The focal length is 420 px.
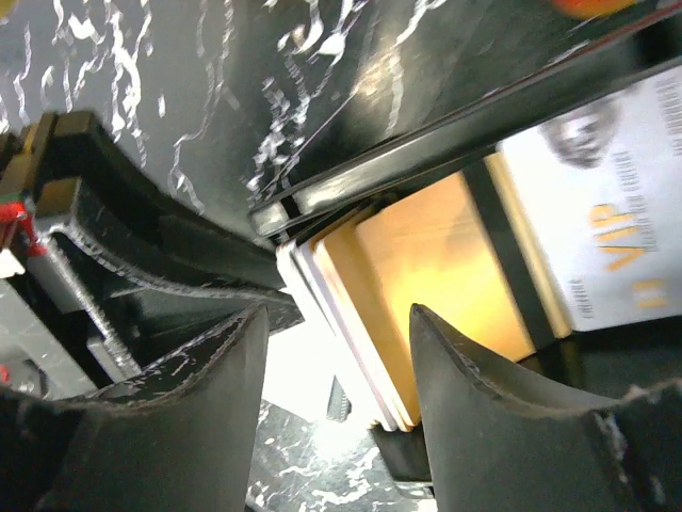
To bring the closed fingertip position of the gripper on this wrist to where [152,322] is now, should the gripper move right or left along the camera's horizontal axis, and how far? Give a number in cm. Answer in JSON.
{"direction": "left", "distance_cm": 7.5}

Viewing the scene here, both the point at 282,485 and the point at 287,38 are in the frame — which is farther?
the point at 282,485

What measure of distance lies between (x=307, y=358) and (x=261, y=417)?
8.4 centimetres

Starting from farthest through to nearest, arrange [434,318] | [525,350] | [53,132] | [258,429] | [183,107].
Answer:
[258,429] > [183,107] > [525,350] > [53,132] > [434,318]

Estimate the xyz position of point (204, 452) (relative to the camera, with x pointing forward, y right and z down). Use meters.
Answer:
(0.079, -0.027, 0.037)

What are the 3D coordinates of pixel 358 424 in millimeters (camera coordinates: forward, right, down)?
(268, 9, 105)

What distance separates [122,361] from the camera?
0.153 metres

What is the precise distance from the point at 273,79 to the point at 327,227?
8.5cm

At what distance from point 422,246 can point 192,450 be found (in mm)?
112

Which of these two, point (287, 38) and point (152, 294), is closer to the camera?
point (152, 294)

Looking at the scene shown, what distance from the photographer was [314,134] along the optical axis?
7.70 inches

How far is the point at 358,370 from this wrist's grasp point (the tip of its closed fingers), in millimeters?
29

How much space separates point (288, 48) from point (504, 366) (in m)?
0.161

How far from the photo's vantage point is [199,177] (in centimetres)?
23.6

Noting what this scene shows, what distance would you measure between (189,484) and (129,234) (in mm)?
96

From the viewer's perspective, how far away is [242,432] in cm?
10.9

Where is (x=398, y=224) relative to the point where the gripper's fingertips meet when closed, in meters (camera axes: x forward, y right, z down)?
(0.010, 0.022, -0.033)

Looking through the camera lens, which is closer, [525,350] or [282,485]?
[525,350]

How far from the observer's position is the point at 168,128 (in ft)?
0.757

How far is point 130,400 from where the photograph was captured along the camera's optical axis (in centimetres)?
6.7

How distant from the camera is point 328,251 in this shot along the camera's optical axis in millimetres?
150

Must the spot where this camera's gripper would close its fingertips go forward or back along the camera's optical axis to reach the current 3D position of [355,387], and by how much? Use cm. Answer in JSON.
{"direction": "forward", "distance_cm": 2.3}

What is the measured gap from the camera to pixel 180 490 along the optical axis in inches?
2.74

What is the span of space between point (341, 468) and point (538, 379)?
9.90 inches

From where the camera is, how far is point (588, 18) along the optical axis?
0.136 metres

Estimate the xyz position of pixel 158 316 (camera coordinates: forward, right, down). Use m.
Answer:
(0.165, -0.074, 0.022)

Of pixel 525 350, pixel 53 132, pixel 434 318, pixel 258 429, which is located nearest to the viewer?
pixel 434 318
